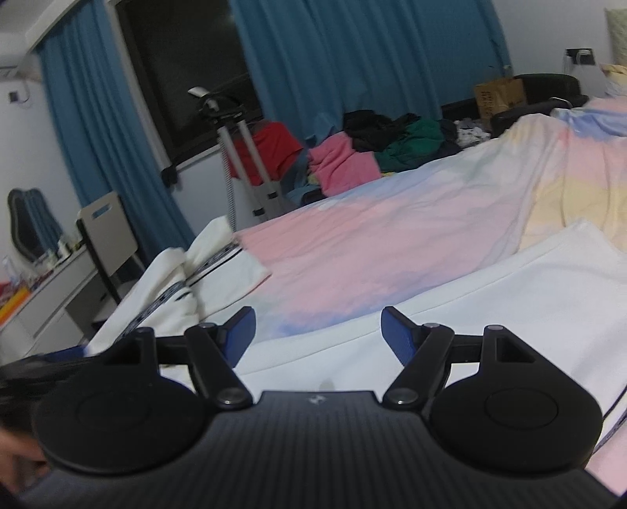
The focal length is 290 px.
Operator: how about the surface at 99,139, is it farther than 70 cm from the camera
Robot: yep
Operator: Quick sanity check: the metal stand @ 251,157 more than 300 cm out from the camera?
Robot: nope
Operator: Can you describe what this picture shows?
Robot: A black gripper with blue pads is in front of a bed with pastel bedding and a white cloth, in a room with blue curtains, a dark window, a pile of clothes, and a white dressing table with a chair.
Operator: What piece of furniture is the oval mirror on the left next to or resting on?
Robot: The mirror is on the white dressing table.
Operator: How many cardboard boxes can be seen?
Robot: There is one cardboard box.
